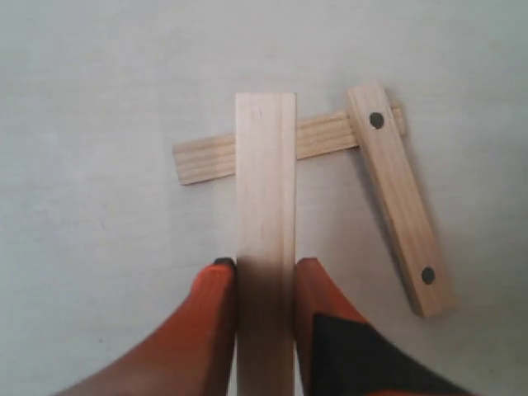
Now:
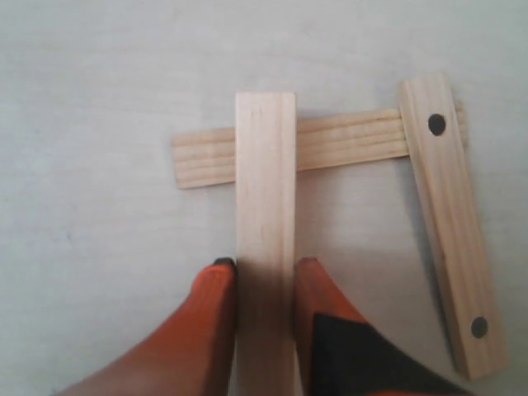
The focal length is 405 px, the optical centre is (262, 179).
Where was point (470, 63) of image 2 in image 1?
[404, 69]
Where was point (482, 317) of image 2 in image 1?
[429, 267]
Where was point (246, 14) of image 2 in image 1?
[221, 49]
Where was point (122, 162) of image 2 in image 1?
[136, 170]
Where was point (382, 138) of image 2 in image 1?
[336, 134]
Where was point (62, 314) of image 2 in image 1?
[101, 287]
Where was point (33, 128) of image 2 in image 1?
[68, 149]
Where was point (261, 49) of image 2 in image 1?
[236, 74]
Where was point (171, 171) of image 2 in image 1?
[174, 173]
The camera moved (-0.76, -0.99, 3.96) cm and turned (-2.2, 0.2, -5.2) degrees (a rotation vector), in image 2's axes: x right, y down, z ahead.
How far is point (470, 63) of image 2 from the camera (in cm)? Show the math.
Match in image 1: (404, 69)
Lens distortion: small
Corrected for the turn = (404, 69) rotated by (2.2, -0.2, 5.2) degrees = (414, 66)
Shift in x = 414 − 470 = -56 px
Pixels from centre = 414 − 262 = 152 px
Depth = (focal length × move right − pixels from centre × move ahead) / shift = (405 × (-0.76) − 152 × 3.96) / (-56) = (-307.8 − 601.92) / (-56) = -909.72 / (-56) = 16.2 cm
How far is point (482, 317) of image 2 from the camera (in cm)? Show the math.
Match in image 1: (429, 267)
Lens distortion: small
Corrected for the turn = (429, 267) rotated by (2.2, -0.2, 5.2) degrees = (418, 265)
Shift in x = 418 − 482 = -64 px
Pixels from centre = 418 − 262 = 156 px
Depth = (focal length × move right − pixels from centre × move ahead) / shift = (405 × (-0.76) − 156 × 3.96) / (-64) = (-307.8 − 617.76) / (-64) = -925.56 / (-64) = 14.5 cm
